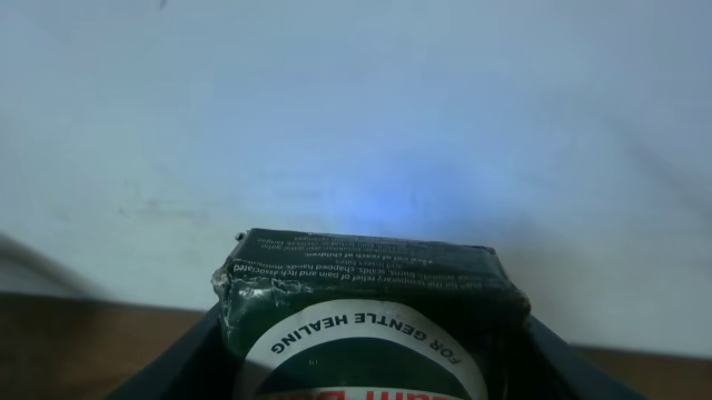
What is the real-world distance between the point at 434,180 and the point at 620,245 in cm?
12.4

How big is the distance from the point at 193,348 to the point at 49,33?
0.217 meters

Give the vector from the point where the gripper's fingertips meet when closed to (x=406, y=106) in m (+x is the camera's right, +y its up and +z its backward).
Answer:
(0.028, 0.082, -0.091)

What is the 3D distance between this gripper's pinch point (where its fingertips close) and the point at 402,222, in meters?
0.152

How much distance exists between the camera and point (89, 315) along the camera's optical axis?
0.401 m

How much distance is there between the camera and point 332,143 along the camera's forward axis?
20.9 cm

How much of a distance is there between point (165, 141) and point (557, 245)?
26.1 centimetres

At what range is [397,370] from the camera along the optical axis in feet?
0.224

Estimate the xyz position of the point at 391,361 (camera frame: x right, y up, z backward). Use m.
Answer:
(0.007, -0.031, -0.068)

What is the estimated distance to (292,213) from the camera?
0.256 m

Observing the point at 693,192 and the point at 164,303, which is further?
the point at 164,303

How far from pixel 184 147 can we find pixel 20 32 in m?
0.099

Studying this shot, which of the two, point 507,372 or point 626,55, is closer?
point 507,372

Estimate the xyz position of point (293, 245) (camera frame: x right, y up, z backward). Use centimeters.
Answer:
(-1.3, -1.0, -8.1)

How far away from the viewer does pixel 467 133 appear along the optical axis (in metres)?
0.190

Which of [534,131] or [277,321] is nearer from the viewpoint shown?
[277,321]

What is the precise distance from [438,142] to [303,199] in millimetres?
98

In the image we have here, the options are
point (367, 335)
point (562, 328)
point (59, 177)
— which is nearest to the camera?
point (367, 335)

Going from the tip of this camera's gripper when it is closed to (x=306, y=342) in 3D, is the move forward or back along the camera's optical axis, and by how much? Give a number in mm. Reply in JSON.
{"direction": "back", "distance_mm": 25}

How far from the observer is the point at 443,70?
0.170 m

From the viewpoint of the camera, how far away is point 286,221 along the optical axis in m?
0.262

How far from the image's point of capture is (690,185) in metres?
0.187

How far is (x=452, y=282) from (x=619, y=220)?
194mm

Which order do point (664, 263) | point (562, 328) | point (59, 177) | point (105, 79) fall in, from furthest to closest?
point (562, 328), point (59, 177), point (664, 263), point (105, 79)

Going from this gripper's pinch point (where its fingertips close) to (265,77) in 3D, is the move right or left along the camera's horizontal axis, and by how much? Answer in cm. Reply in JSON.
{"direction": "left", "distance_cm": 4.5}

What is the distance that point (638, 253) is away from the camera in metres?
0.224

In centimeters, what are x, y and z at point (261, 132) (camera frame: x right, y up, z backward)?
(-5.3, 3.9, -21.3)
